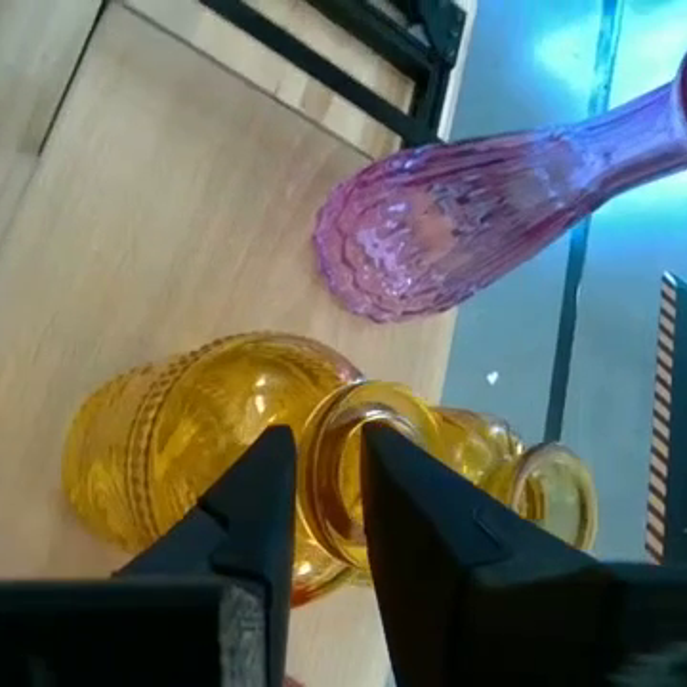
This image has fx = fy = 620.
wrist-cam gripper alignment to the tall ribbed pink vase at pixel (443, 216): 2.0 inches to the right / 0.8 inches up
axial distance tip to the tall ribbed pink vase: 5.0 inches
